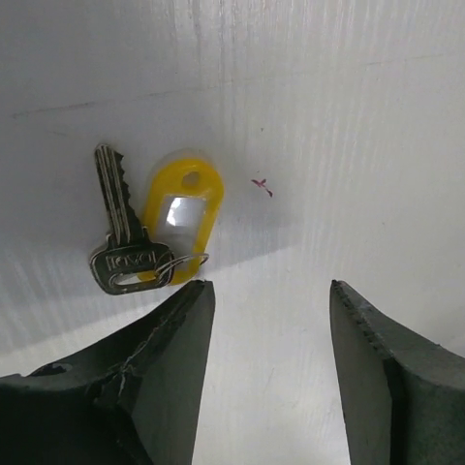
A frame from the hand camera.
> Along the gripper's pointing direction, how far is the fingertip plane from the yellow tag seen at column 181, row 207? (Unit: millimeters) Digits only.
11
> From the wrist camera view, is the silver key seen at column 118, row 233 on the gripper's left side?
yes
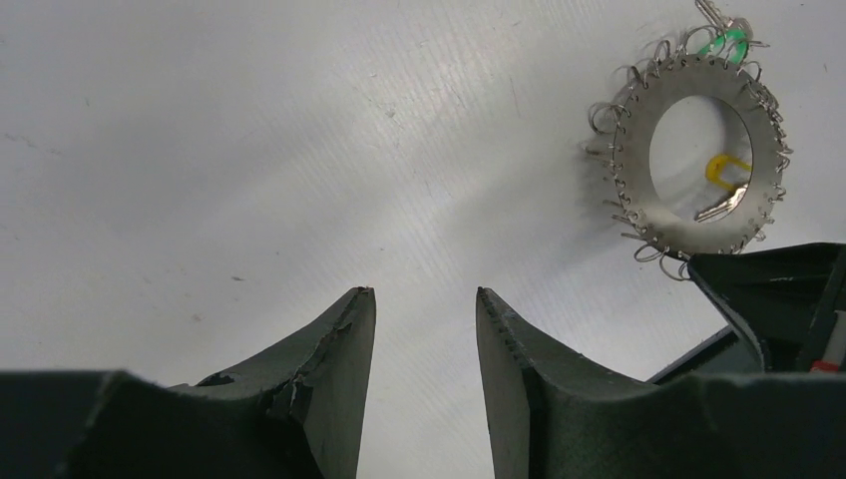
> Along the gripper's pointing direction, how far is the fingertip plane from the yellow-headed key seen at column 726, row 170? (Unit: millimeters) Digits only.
167
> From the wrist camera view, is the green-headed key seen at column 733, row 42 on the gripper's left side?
no
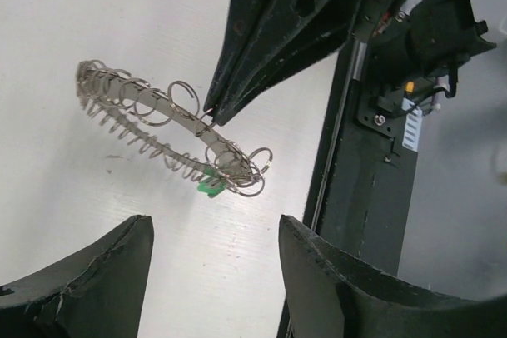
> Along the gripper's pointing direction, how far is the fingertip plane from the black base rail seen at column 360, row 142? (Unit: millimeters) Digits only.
266
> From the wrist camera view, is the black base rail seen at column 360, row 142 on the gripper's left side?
no
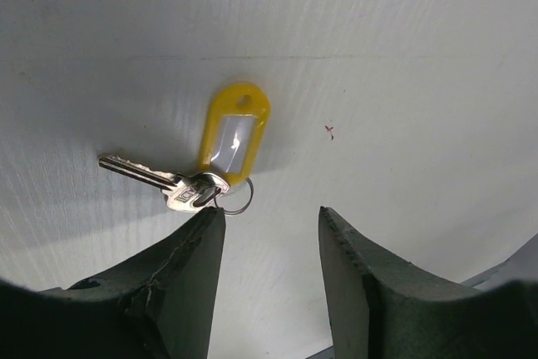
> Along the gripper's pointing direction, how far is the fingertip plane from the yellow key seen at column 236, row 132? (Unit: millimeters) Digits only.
19
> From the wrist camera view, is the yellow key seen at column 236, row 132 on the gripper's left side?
yes
